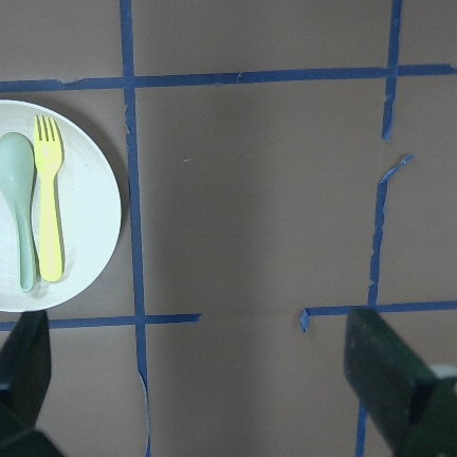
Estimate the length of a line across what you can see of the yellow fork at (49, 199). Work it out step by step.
True size ≈ 15.7 cm
Edge pixels: (49, 116), (49, 281)
Apparent size = 281 − 116 = 165 px
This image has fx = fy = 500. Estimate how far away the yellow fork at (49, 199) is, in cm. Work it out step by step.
Distance from the camera = focal length × true size / apparent size = 500 × 15.7 / 165 = 47.6 cm
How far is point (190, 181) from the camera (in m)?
0.469
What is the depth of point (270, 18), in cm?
43.2
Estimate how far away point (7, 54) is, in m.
0.434
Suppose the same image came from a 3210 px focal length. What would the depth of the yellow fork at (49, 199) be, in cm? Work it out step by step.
Distance from the camera = focal length × true size / apparent size = 3210 × 15.7 / 165 = 305.4 cm
